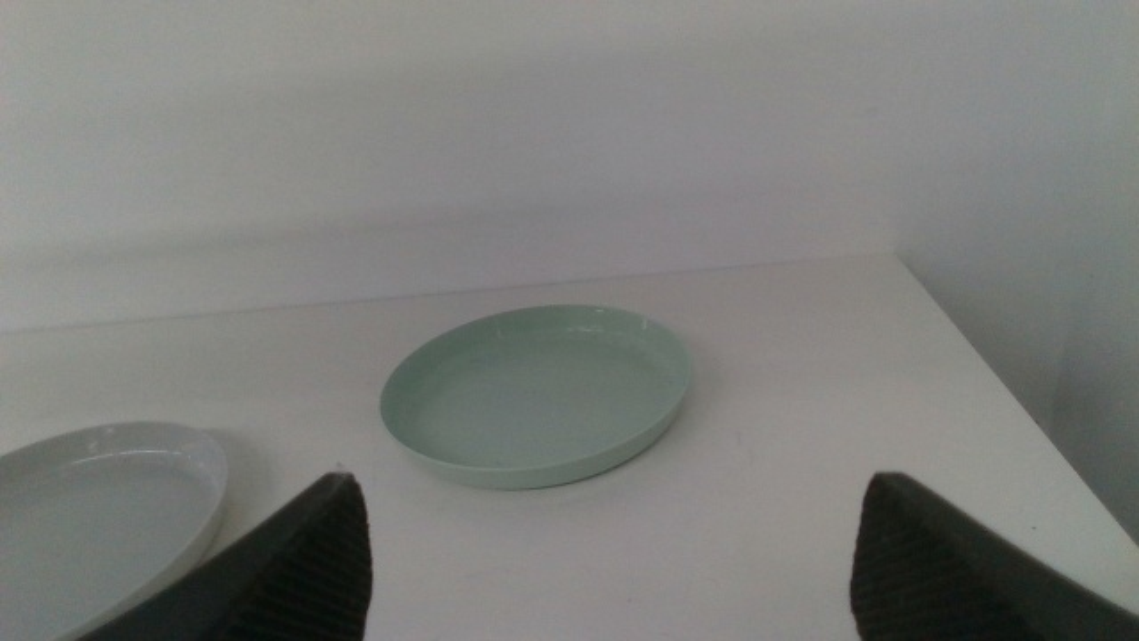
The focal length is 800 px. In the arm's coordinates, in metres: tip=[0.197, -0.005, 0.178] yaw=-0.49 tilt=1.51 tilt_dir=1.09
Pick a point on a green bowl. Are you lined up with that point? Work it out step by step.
Green bowl: at (538, 392)
Going straight down, the gripper lands: below the picture
Offset right in the picture: about -0.043 m
Offset up in the picture: about 0.336 m
Picture right, in the arm's axes = (cos(yaw), sin(yaw)) = (cos(-0.49), sin(-0.49)) = (0.882, -0.471)
Picture up, in the arm's axes = (-sin(yaw), cos(yaw)) = (0.471, 0.882)
Move = offset right * picture right + offset up * picture up = -0.043 * (0.882, -0.471) + 0.336 * (0.471, 0.882) = (0.120, 0.317) m
Goal = tip + move = (0.197, -0.005) + (0.120, 0.317) = (0.317, 0.312) m
Length of the move = sqrt(0.120^2 + 0.317^2) = 0.339 m
Lined up (within 0.02 m)? 0.339 >= 0.02, so no
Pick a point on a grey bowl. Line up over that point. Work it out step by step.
Grey bowl: at (98, 508)
Going straight down, the gripper lands: below the picture
Offset right in the picture: about -0.280 m
Offset up in the picture: about 0.259 m
Picture right, in the arm's axes = (cos(yaw), sin(yaw)) = (cos(-0.49), sin(-0.49)) = (0.882, -0.471)
Picture up, in the arm's axes = (-sin(yaw), cos(yaw)) = (0.471, 0.882)
Move = offset right * picture right + offset up * picture up = -0.280 * (0.882, -0.471) + 0.259 * (0.471, 0.882) = (-0.125, 0.360) m
Goal = tip + move = (0.197, -0.005) + (-0.125, 0.360) = (0.072, 0.355) m
Length of the move = sqrt((-0.125)^2 + 0.360^2) = 0.381 m
Lined up before the move (within 0.02 m)? 0.381 >= 0.02, so no
